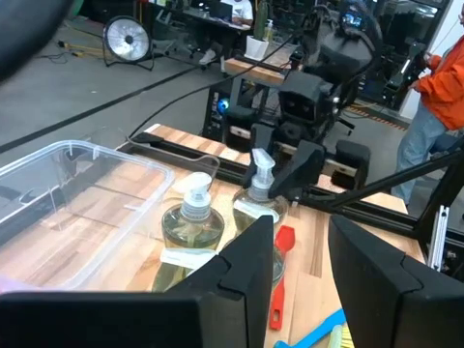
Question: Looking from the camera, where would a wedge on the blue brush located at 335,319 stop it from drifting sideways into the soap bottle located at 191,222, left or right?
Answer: Left

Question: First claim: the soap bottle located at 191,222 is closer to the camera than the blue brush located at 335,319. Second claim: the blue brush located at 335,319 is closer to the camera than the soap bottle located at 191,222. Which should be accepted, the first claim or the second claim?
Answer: The first claim

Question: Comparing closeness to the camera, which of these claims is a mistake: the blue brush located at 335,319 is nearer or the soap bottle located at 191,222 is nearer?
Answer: The blue brush is nearer

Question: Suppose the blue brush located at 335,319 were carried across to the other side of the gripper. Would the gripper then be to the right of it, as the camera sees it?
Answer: Yes

